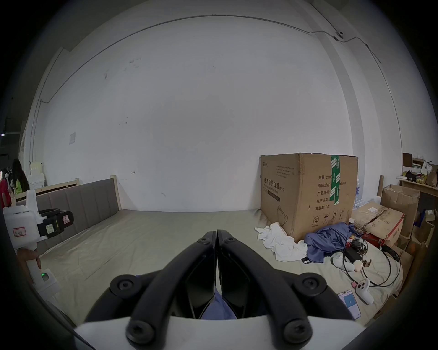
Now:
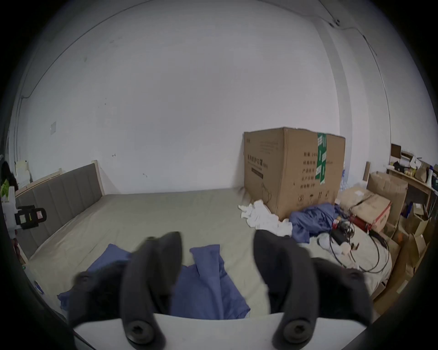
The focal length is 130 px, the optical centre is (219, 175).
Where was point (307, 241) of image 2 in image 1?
[321, 261]
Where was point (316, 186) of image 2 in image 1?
[331, 207]
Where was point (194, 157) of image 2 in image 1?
[212, 179]
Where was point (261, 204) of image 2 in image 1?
[277, 227]
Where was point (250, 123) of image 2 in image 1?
[266, 146]
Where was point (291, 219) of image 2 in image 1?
[306, 240]
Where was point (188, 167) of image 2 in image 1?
[206, 189]
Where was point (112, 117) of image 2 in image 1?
[132, 136]
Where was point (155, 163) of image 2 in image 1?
[174, 183]
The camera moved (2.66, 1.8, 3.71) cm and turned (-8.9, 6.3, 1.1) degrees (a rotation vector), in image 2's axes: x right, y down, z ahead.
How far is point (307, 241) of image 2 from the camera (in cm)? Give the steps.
In image 1: (321, 261)
Lens distortion: too large to triangulate
Estimated depth ≈ 44.9 cm
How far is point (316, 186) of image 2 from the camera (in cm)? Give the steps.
In image 1: (331, 207)
Lens distortion: too large to triangulate
Estimated depth ≈ 59.2 cm
